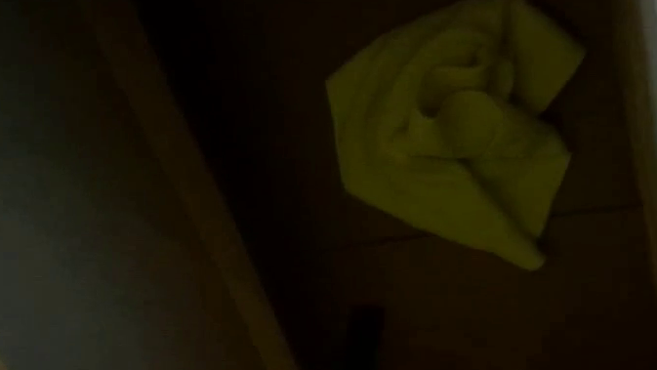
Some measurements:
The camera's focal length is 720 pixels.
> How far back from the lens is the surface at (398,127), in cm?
57.6 cm
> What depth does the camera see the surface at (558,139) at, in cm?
54.2 cm
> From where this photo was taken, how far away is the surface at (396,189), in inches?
23.9 in
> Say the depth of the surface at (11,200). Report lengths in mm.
422 mm
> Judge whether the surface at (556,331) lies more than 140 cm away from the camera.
no
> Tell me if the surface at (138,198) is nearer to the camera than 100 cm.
yes
